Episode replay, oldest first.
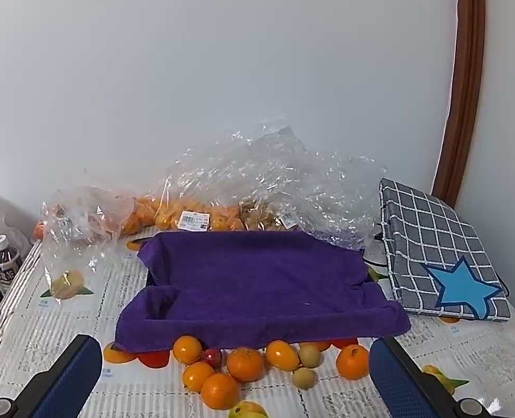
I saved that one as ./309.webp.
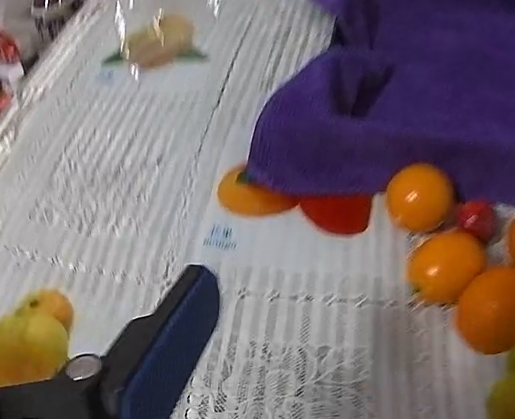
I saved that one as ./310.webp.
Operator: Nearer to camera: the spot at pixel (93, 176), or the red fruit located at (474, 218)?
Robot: red fruit located at (474, 218)
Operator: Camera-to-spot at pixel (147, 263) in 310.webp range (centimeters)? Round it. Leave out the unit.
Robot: 24
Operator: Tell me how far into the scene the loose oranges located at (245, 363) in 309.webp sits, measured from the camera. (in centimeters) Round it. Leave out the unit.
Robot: 32
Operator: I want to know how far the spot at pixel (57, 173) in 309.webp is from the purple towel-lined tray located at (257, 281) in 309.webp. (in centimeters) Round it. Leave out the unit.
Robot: 50
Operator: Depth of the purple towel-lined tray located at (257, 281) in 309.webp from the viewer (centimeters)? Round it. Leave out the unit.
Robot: 49
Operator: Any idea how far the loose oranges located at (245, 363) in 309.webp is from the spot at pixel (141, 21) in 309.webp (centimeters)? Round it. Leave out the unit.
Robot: 61
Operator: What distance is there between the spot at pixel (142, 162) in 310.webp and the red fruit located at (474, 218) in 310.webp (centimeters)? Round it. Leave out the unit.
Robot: 19
